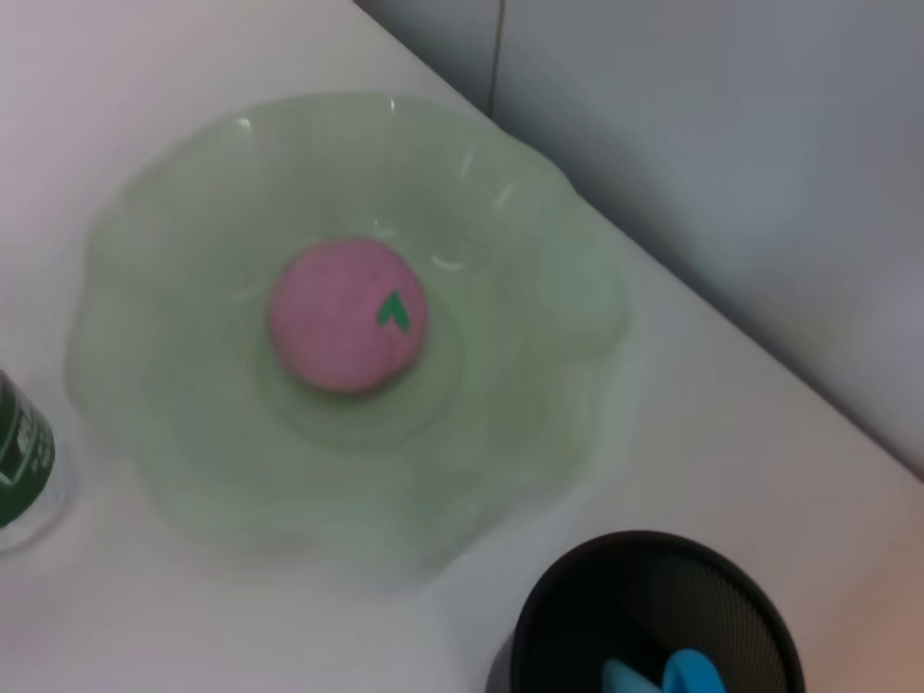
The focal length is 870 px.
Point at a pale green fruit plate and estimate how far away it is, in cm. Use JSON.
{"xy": [393, 475], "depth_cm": 37.1}
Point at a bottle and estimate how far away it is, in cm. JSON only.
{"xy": [33, 472], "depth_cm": 31.8}
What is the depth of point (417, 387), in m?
0.39
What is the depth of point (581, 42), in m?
0.40
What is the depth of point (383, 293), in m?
0.35
